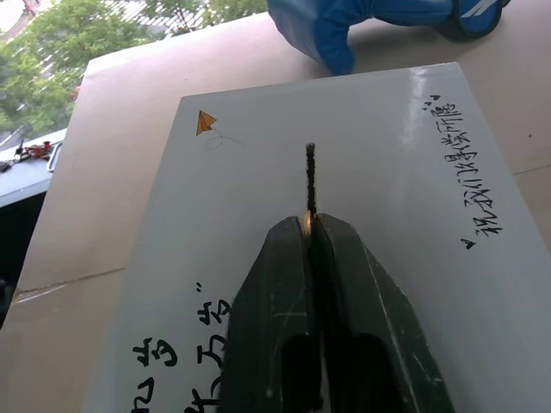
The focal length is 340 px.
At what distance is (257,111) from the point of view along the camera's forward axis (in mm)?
154

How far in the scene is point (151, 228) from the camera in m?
0.13

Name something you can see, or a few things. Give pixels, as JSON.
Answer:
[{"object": "gold coin", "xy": [305, 225]}]

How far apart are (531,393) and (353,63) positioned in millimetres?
329

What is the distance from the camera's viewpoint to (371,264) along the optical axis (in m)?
0.07

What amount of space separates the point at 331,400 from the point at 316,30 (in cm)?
32.8

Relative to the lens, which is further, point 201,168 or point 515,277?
point 201,168

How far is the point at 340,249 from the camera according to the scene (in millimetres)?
77

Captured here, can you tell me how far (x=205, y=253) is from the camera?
114mm

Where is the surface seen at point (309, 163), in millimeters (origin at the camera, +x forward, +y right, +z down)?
(128, 13, -16)

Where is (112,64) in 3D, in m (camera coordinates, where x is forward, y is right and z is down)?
(0.503, -0.248, -0.216)

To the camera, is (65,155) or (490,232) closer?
(490,232)

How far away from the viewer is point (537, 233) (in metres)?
0.10

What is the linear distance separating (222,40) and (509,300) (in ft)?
1.61

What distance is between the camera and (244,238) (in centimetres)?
11.3

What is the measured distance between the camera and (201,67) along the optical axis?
1.474 ft

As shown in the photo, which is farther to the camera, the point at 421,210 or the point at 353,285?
the point at 421,210

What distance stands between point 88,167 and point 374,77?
334mm
